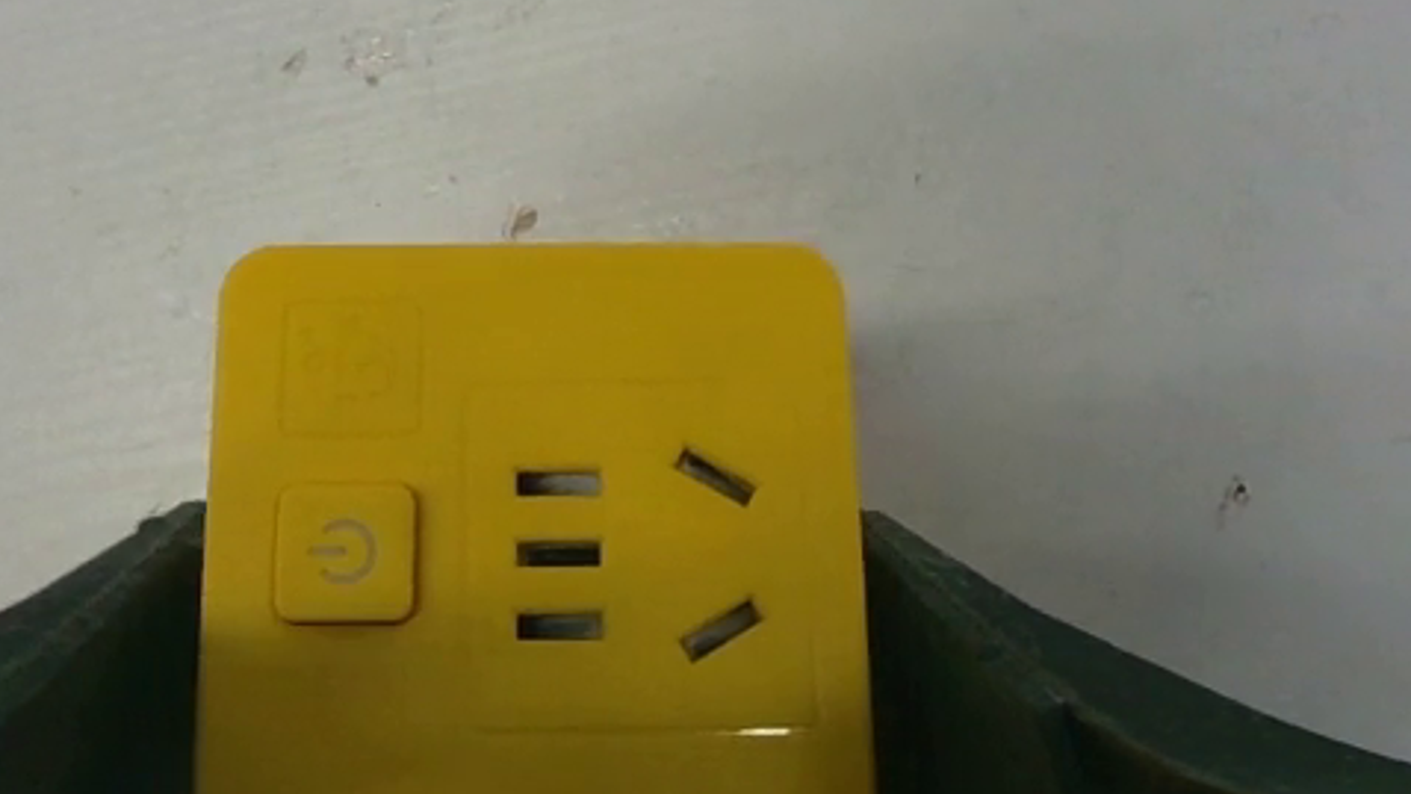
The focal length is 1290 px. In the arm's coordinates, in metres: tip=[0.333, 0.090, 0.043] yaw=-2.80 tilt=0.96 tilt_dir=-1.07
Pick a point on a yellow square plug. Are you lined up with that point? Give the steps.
Yellow square plug: pixel (535, 565)
Going straight down, the gripper lands at: (525, 526)
Offset right in the picture ≈ 0.009 m
Offset up in the picture ≈ -0.001 m
Picture right, in the arm's axes = (cos(yaw), sin(yaw)) = (cos(-2.80), sin(-2.80)) = (-0.942, -0.335)
Picture up, in the arm's axes = (-sin(yaw), cos(yaw)) = (0.335, -0.942)
Move = offset right × picture right + offset up × picture up = 0.009 × (-0.942, -0.335) + (-0.001) × (0.335, -0.942) = (-0.009, -0.002) m
Goal = tip + move = (0.333, 0.090) + (-0.009, -0.002) = (0.324, 0.088) m
Length of the move = √((-0.009)² + (-0.002)²) = 0.009 m
Lined up (within 0.02 m)? 0.009 < 0.02, so yes
